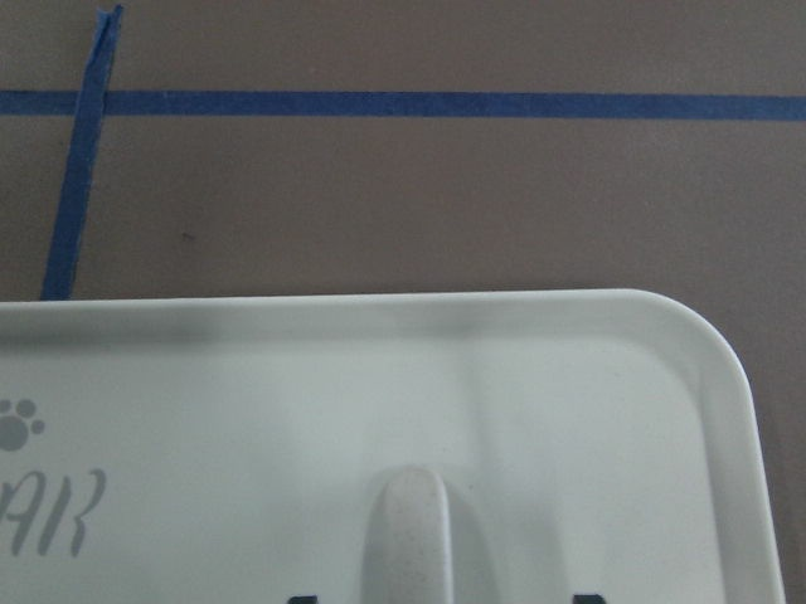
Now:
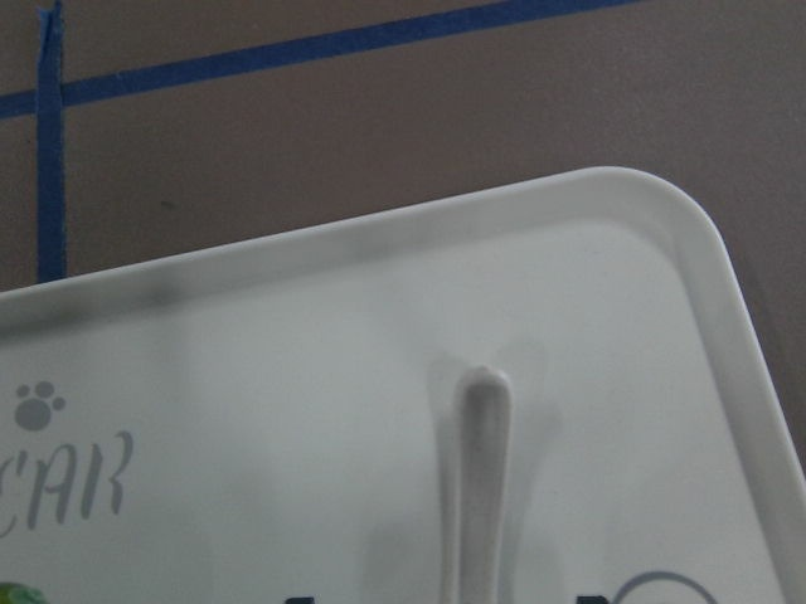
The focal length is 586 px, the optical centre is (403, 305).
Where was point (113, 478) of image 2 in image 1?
[79, 518]
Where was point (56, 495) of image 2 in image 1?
[15, 523]
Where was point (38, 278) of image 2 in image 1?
[43, 289]
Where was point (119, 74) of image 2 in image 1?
[165, 93]
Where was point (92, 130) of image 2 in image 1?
[128, 145]
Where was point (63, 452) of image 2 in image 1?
[32, 479]
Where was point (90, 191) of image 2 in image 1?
[113, 208]
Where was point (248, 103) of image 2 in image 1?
[291, 148]
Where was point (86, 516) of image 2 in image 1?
[42, 553]
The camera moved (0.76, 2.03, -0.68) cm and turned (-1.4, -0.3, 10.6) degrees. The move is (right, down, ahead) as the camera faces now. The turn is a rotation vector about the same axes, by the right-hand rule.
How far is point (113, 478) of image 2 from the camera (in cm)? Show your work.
Match in image 1: (79, 518)
Lens distortion: small
With the camera's turn undone = (79, 518) rotated by (1.4, 0.3, -10.6) degrees = (129, 556)
Disparity in y = 556 - 478 = 78 px
Pixels from centre = 556 - 305 = 251 px
Depth = (focal length * move down - pixels from centre * move ahead) / disparity = (586 * 2.03 - 251 * (-0.68)) / 78 = (1189.58 - (-170.68)) / 78 = 1360.26 / 78 = 17.4 cm
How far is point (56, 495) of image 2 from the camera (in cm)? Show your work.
Match in image 1: (15, 523)
Lens distortion: small
With the camera's turn undone = (15, 523) rotated by (1.4, 0.3, -10.6) degrees = (68, 572)
Disparity in y = 572 - 495 = 77 px
Pixels from centre = 572 - 305 = 267 px
Depth = (focal length * move down - pixels from centre * move ahead) / disparity = (586 * 2.03 - 267 * (-0.68)) / 77 = (1189.58 - (-181.56)) / 77 = 1371.14 / 77 = 17.8 cm
